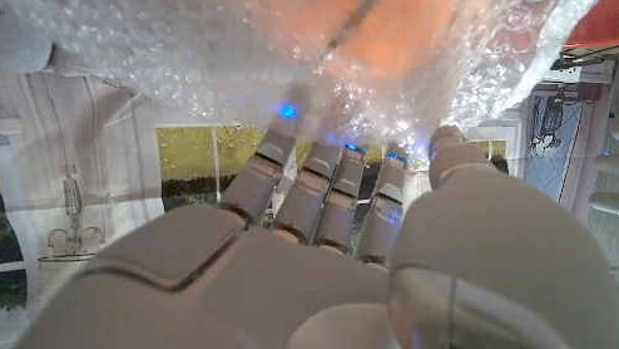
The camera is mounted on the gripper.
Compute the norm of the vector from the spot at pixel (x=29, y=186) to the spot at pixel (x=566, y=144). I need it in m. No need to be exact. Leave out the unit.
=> 1.00
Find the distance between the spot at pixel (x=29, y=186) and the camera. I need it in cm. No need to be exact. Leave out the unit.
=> 40
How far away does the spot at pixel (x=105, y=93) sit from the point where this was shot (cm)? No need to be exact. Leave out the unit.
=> 40
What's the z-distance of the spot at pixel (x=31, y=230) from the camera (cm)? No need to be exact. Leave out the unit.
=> 41
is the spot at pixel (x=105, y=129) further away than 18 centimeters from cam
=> yes
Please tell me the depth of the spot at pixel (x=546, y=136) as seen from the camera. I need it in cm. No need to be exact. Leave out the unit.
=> 60
